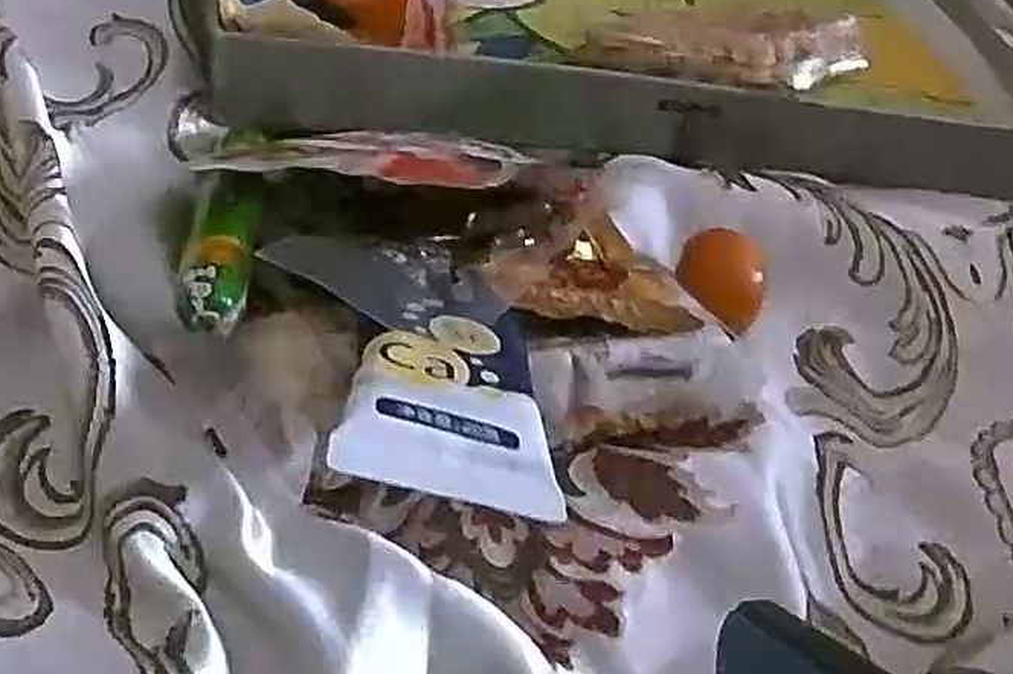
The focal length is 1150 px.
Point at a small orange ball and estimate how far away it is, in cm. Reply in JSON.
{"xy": [720, 266], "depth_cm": 32.8}
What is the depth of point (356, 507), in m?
0.261
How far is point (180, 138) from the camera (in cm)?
37.8
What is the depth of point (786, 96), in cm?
37.4
